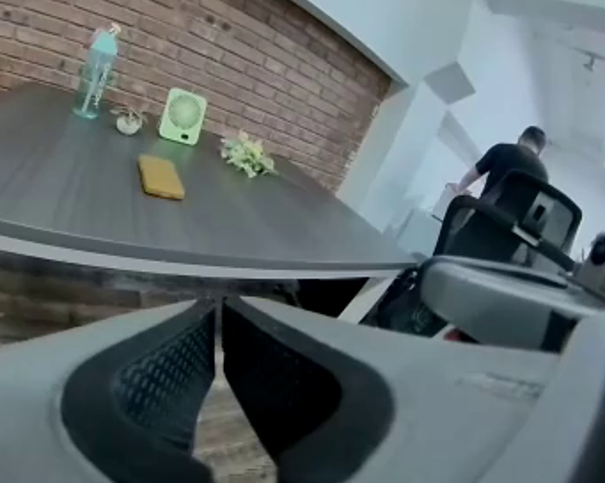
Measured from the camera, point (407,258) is 87.1 cm away.
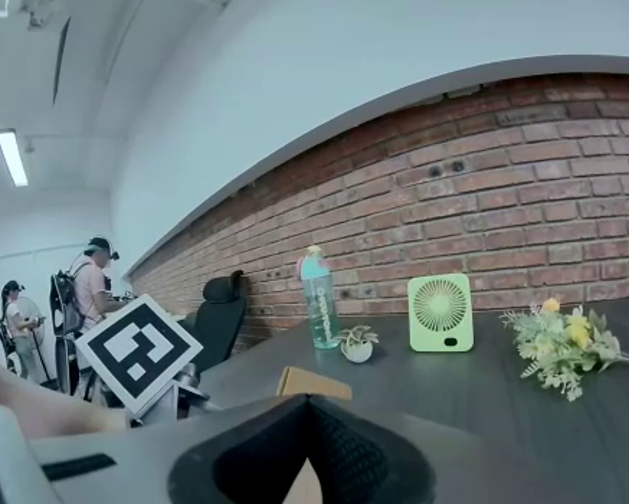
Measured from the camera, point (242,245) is 116.2 cm away.
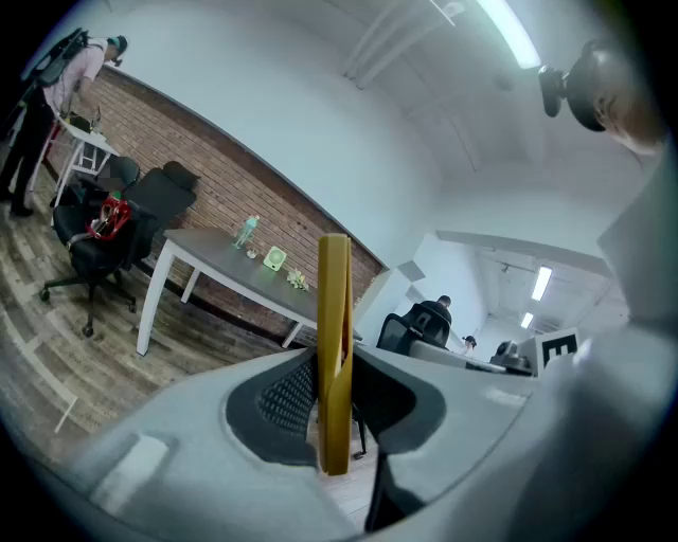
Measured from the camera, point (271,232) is 136.2 cm away.
